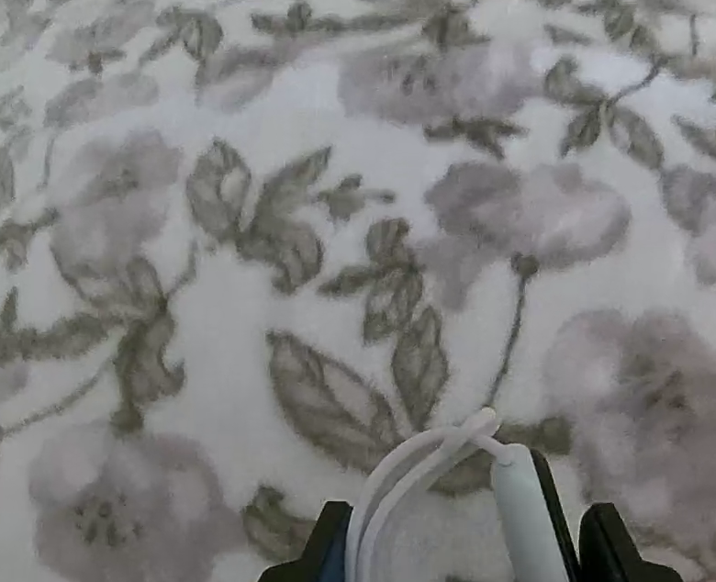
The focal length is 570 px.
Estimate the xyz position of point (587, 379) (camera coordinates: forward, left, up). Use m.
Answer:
(0.154, -0.066, -0.025)

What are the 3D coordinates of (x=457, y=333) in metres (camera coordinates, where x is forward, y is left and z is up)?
(0.166, -0.029, -0.013)

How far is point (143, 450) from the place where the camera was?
16.2cm

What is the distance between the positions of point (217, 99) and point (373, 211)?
0.297ft

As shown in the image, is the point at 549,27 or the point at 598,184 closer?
the point at 598,184

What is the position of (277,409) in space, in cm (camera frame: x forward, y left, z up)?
(16.2, 2.4, -3.4)

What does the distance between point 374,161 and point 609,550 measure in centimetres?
15.3

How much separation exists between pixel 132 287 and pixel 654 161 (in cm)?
19.5

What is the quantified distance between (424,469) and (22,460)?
146mm

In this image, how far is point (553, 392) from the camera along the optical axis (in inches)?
6.04

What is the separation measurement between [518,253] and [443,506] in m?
0.083

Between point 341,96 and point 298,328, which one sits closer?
point 298,328

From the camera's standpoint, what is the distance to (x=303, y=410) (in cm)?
16.1

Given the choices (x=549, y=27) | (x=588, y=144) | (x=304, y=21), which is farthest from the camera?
(x=304, y=21)

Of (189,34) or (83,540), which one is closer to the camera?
(83,540)

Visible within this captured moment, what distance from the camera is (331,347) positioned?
16.9cm

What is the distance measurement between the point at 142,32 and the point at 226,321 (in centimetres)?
19.3

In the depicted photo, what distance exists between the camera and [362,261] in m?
0.181

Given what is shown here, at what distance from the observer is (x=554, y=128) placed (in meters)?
0.199

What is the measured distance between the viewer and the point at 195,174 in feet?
0.683

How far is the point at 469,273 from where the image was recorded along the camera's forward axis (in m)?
0.175

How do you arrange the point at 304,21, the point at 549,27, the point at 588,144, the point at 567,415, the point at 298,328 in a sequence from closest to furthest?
the point at 567,415
the point at 298,328
the point at 588,144
the point at 549,27
the point at 304,21

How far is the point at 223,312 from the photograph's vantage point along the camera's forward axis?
17.9 cm
